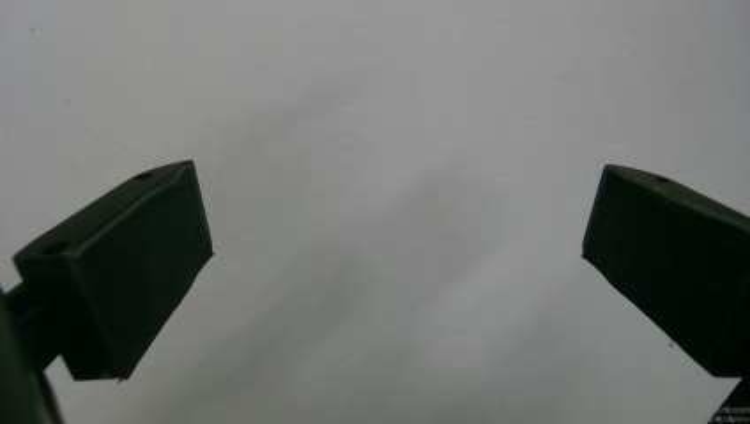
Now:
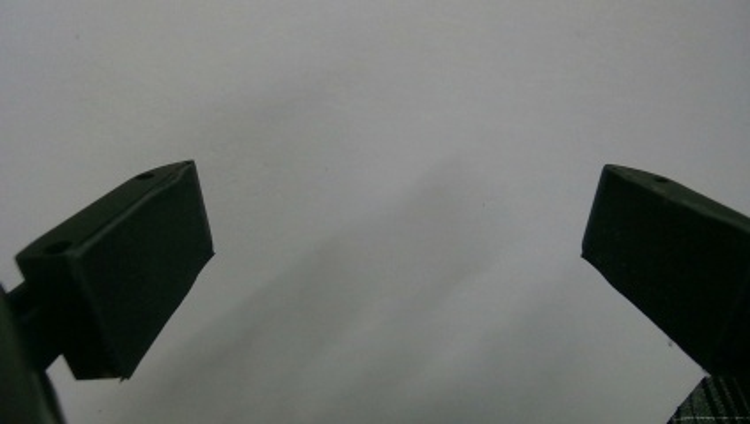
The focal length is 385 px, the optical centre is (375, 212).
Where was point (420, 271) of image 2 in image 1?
[399, 334]
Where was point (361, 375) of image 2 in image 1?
out of view
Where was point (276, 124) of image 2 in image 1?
[258, 185]
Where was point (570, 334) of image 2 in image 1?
[552, 398]
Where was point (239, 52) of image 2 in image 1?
[223, 111]
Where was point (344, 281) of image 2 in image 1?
[322, 347]
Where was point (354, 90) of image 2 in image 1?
[336, 147]
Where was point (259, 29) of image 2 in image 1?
[243, 86]
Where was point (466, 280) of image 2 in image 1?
[446, 342]
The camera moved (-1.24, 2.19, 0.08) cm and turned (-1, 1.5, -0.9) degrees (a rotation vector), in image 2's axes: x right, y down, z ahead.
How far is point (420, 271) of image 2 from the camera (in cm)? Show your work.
Same point in image 1: (399, 334)
Lens distortion: small
With the camera's turn undone = (399, 334) rotated by (1, -1.5, 0.9) degrees = (387, 327)
Shift in y = 327 - 271 = 56 px
Pixels from centre = 327 - 212 = 115 px
Depth = (focal length * move down - pixels from centre * move ahead) / shift = (385 * 2.19 - 115 * 0.08) / 56 = (843.15 - 9.2) / 56 = 833.95 / 56 = 14.9 cm
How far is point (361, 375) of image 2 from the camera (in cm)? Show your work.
Same point in image 1: out of view, so can't triangulate
Estimated depth: about 13.2 cm
